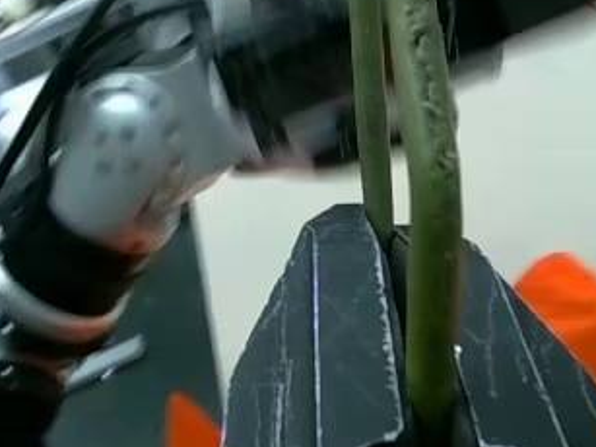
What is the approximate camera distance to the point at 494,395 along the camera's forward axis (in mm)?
63

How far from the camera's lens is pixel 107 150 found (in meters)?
0.275

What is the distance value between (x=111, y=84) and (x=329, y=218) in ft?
0.680

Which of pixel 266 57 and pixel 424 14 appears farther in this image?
pixel 266 57

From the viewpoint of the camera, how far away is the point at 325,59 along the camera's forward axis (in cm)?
17.1

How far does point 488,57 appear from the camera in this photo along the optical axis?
19.0 cm

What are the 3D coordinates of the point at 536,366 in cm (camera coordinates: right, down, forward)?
(2.1, 1.2, 6.6)

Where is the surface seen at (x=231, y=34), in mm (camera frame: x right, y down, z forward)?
(-14, -42, 169)

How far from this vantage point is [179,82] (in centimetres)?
27.0

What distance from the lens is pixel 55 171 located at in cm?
29.3

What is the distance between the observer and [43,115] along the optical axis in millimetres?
303

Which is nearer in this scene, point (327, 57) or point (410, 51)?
point (410, 51)

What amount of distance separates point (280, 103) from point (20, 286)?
0.184 meters

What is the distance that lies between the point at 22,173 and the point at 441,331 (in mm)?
277

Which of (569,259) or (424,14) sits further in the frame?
(569,259)

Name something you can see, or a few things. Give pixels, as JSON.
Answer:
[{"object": "wire hanger", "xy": [418, 14]}]

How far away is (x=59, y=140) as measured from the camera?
0.292 meters
